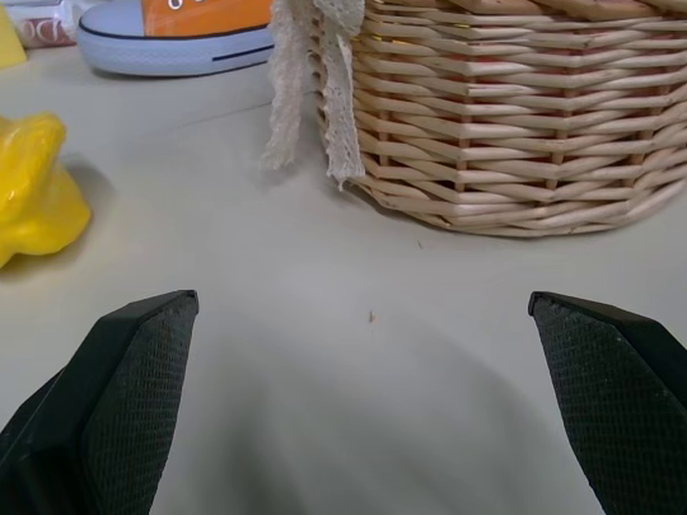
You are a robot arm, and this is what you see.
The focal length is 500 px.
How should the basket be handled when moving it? Lift it gently and keep it level, taking care not to crush the weave or snag the hanging ribbon.
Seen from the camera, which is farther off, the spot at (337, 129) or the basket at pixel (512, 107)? the spot at (337, 129)
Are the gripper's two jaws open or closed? The jaws are open, with a wide gap between them.
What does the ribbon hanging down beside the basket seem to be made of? Lace fabric
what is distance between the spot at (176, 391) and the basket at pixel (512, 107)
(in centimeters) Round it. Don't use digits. fifteen centimetres
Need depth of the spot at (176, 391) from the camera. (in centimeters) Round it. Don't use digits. nine centimetres
